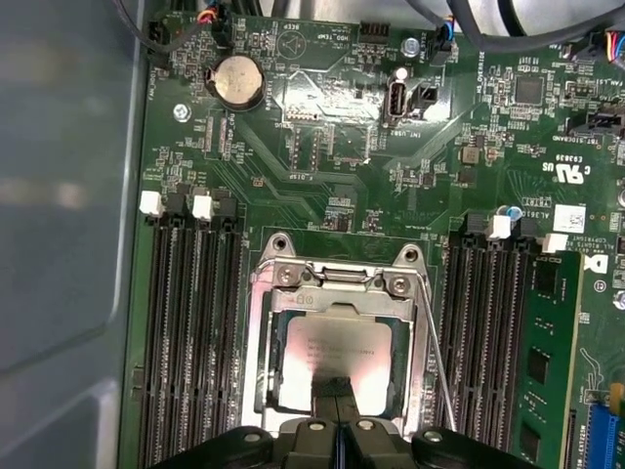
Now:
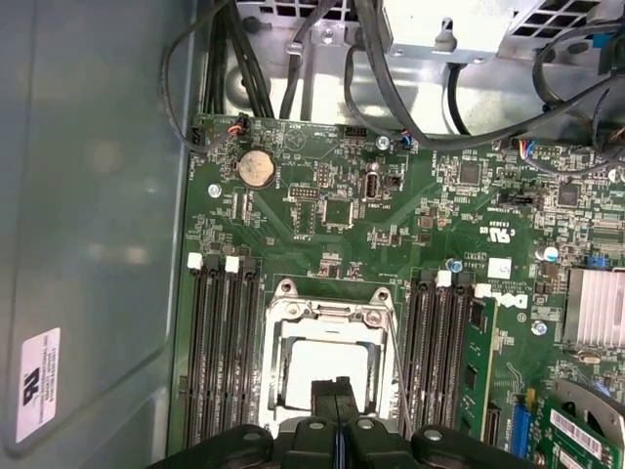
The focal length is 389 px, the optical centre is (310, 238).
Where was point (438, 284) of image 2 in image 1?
[492, 235]
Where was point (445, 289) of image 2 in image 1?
[501, 243]
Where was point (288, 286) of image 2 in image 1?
[282, 243]
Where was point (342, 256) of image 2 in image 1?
[355, 202]
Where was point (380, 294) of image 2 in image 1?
[407, 254]
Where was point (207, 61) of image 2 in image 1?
out of view
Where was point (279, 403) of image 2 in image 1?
[270, 403]
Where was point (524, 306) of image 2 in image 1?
[604, 270]
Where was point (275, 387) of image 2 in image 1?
[265, 381]
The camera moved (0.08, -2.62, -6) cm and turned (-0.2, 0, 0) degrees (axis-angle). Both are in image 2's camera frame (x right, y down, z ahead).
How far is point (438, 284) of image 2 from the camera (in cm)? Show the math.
In image 1: (492, 235)
Lens distortion: small
Without the rotation = (492, 235) rotated by (0.2, 0, 0) degrees = (492, 234)
Parallax in x = 492 − 438 = 54 px
Pixels from centre = 492 − 310 = 182 px
Depth = (focal length × move right − pixels from centre × move ahead) ÷ parallax = (389 × 0.08 − 182 × (-6)) ÷ 54 = (31.12 − (-1092)) ÷ 54 = 1123.12 ÷ 54 = 20.8 cm
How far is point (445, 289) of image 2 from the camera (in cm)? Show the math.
In image 1: (501, 243)
Lens distortion: small
Without the rotation = (501, 243) rotated by (0.2, 0, 0) degrees = (501, 242)
Parallax in x = 501 − 445 = 56 px
Pixels from centre = 501 − 310 = 191 px
Depth = (focal length × move right − pixels from centre × move ahead) ÷ parallax = (389 × 0.08 − 191 × (-6)) ÷ 56 = (31.12 − (-1146)) ÷ 56 = 1177.12 ÷ 56 = 21.0 cm
